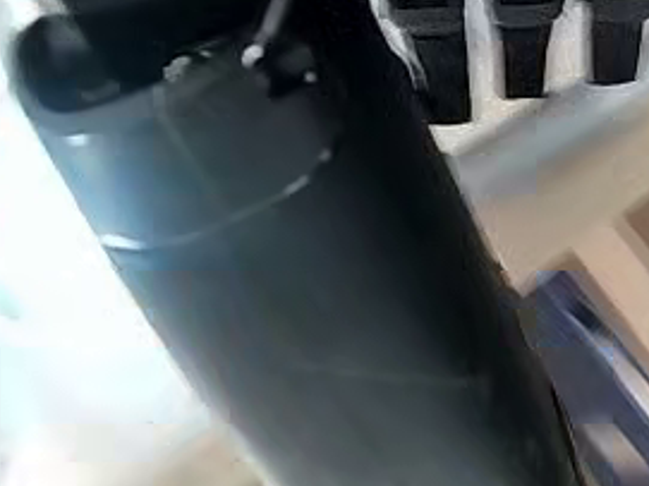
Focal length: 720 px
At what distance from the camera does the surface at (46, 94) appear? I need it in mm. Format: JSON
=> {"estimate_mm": 57}
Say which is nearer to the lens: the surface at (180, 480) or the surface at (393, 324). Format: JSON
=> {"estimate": "surface at (393, 324)"}
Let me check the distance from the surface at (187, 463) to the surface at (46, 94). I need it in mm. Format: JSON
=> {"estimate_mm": 127}
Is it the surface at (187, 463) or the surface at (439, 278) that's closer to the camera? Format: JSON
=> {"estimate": "surface at (439, 278)"}
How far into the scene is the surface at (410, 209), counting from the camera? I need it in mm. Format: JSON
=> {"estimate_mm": 61}
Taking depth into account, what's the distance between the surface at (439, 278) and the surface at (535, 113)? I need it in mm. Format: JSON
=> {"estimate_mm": 113}
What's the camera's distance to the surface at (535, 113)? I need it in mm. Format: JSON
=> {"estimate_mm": 163}
